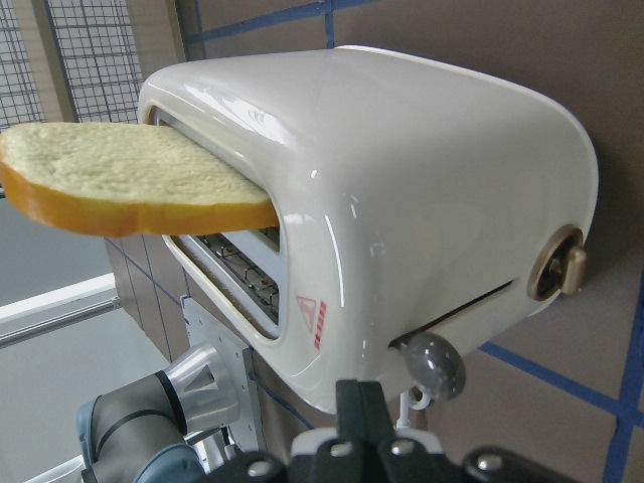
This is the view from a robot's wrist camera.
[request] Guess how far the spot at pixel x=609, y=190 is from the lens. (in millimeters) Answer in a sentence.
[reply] The depth of the spot at pixel x=609, y=190 is 235 millimeters.
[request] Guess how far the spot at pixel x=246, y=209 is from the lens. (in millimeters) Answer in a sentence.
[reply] The depth of the spot at pixel x=246, y=209 is 189 millimeters.
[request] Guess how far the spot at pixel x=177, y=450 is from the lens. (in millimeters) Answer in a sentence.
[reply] The depth of the spot at pixel x=177, y=450 is 621 millimeters.
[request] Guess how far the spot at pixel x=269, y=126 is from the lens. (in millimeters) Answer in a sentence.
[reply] The depth of the spot at pixel x=269, y=126 is 181 millimeters.
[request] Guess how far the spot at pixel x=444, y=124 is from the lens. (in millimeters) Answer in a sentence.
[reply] The depth of the spot at pixel x=444, y=124 is 188 millimeters.
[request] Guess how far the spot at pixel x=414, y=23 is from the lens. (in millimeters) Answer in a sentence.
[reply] The depth of the spot at pixel x=414, y=23 is 302 millimeters.
